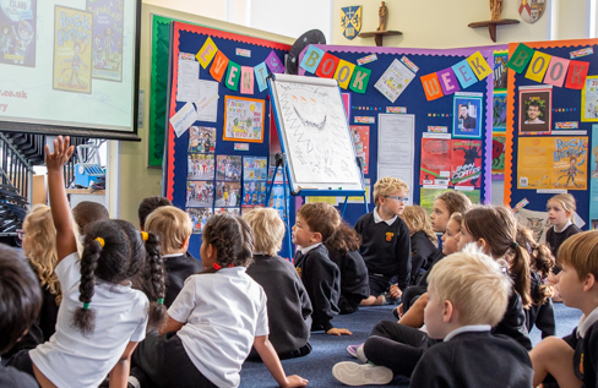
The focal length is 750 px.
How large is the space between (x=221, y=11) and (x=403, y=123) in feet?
12.9

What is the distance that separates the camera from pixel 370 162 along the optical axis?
6.52 m

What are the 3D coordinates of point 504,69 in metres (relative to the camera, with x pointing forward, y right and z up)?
(7.40, 1.94, 1.20)

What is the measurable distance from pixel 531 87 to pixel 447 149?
0.91 meters

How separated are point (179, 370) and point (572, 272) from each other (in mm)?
1306

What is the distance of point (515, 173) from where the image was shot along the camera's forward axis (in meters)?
6.63

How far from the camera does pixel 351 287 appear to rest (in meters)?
4.50

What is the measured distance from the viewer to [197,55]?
5.72 meters

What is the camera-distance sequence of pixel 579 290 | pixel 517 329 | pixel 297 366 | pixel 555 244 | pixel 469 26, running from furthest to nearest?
pixel 469 26 > pixel 555 244 > pixel 297 366 > pixel 517 329 > pixel 579 290

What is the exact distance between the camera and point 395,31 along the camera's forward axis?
27.0 ft

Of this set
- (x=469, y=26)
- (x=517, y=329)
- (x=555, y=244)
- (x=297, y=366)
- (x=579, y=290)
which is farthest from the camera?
(x=469, y=26)

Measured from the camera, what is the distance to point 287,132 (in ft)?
19.2

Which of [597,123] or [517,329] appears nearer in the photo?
[517,329]

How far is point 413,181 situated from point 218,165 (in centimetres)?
176

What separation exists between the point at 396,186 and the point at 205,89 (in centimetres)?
180

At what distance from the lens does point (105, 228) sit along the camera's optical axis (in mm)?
2165

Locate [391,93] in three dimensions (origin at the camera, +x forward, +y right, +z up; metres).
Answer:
(6.56, 0.78, 0.86)

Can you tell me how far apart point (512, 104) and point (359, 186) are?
1652 mm

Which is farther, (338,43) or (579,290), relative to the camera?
(338,43)

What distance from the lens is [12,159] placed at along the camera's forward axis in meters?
6.40

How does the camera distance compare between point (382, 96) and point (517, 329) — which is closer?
point (517, 329)

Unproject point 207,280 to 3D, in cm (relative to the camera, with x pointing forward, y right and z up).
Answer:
(262, -32, -30)

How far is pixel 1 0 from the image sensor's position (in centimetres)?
475
